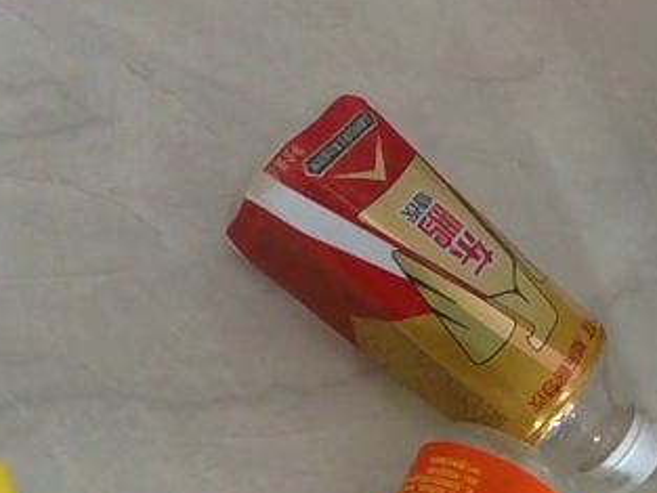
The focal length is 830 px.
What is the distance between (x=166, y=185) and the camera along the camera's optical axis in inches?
13.36

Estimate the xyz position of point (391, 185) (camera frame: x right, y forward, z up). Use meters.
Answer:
(0.023, 0.291, 0.022)

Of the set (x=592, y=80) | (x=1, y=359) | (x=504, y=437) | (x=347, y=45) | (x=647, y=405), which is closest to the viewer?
(x=504, y=437)

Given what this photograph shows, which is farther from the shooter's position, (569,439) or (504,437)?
(569,439)

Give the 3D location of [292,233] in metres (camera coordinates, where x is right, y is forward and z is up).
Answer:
(-0.012, 0.291, 0.005)

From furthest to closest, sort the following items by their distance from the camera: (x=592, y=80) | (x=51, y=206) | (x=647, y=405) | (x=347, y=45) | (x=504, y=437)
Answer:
(x=592, y=80)
(x=347, y=45)
(x=647, y=405)
(x=51, y=206)
(x=504, y=437)

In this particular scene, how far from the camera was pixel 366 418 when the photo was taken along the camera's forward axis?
12.64 inches

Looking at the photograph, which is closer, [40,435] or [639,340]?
[40,435]

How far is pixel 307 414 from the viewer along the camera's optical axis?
0.315 metres

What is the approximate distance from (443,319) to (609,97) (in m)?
0.239

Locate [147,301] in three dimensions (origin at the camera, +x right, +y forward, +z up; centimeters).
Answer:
(-6.5, 31.5, -2.0)

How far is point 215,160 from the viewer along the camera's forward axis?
0.352 metres

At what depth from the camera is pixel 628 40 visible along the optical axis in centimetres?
48.8

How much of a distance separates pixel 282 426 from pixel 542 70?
0.835 ft

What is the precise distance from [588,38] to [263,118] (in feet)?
0.734

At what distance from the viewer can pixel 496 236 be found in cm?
30.0

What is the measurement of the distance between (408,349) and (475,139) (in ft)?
0.493

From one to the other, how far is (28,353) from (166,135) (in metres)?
0.105

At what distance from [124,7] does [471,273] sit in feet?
0.663

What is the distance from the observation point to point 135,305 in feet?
1.026

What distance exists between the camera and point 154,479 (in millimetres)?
288

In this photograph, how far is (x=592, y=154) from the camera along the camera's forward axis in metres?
0.431

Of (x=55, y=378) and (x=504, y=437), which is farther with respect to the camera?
(x=55, y=378)
